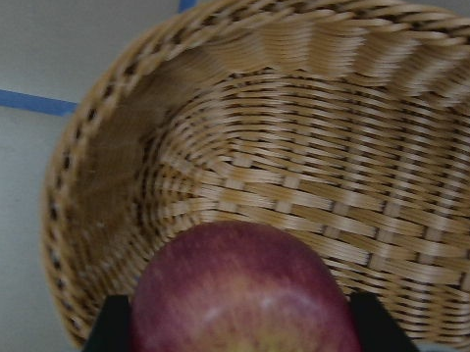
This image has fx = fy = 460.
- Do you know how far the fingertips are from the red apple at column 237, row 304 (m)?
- about 0.046 meters
